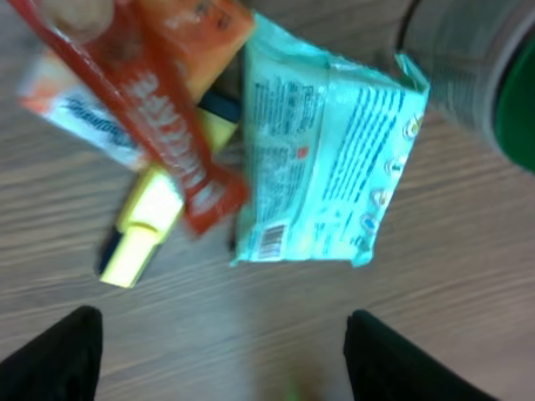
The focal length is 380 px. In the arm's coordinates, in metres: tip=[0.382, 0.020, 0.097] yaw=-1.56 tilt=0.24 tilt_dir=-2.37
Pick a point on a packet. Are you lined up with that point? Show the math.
Packet: pixel (332, 117)
Where the gripper would land: (199, 188)
Offset right in the image ≈ 0.053 m
Offset up in the image ≈ 0.021 m
Image right, in the arm's axes = (cos(yaw), sin(yaw)) = (cos(-1.56), sin(-1.56)) = (0.011, -1.000)
Image up, in the arm's axes = (-sin(yaw), cos(yaw)) = (1.000, 0.011)
Move = offset right · image right + offset up · image up = 0.053 · (0.011, -1.000) + 0.021 · (1.000, 0.011) = (0.022, -0.053) m
New position = tip + move = (0.382, 0.020) + (0.022, -0.053) = (0.404, -0.033) m
Distance to move = √(0.022² + (-0.053)²) = 0.057 m
Lined up (within 0.02 m)? 0.057 ≥ 0.02, so no
